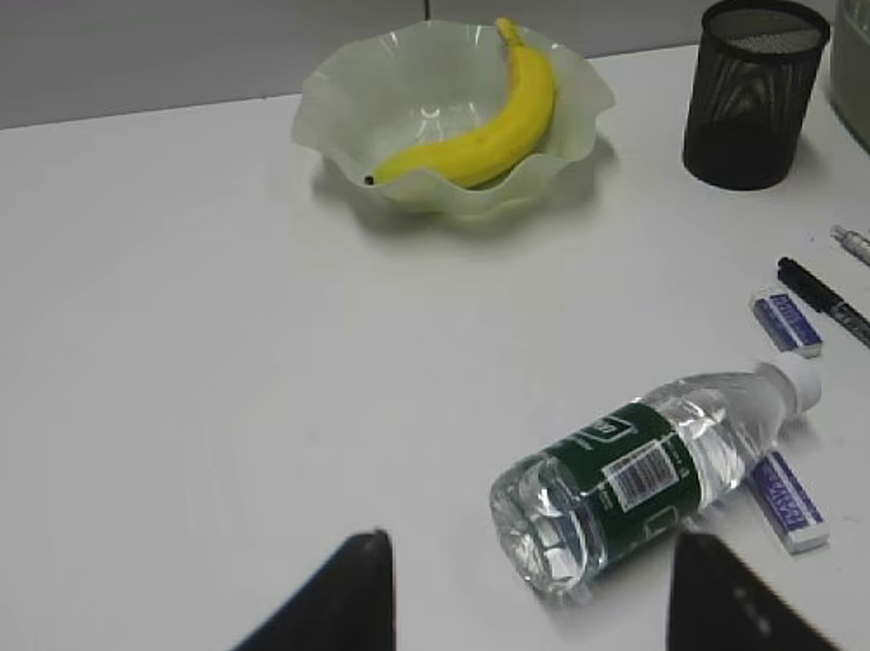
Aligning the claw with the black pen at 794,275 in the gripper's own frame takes 168 mm to the right and 63 mm down.
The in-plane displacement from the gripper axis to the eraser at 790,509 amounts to 129 mm to the right and 136 mm down.
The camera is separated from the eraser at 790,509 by 405 mm.
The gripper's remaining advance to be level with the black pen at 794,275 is 407 mm.
